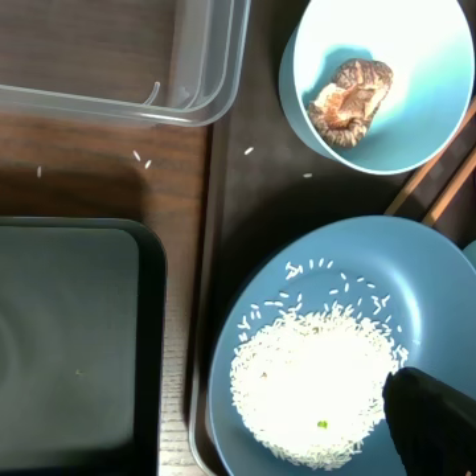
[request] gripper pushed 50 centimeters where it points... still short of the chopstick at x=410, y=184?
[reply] no
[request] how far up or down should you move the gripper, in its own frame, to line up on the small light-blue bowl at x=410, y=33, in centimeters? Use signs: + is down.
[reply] -7.0
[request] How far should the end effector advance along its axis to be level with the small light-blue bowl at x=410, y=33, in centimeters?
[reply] 23.1
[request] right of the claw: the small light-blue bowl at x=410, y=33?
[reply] yes
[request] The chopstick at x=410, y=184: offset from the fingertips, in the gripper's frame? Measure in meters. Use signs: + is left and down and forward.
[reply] -0.161, 0.027, 0.222
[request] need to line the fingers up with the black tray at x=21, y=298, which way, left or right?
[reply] left
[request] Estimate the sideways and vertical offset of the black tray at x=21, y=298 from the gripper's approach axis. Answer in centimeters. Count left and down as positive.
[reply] 9.9, 7.4
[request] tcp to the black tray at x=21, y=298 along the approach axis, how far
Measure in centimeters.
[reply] 14.6
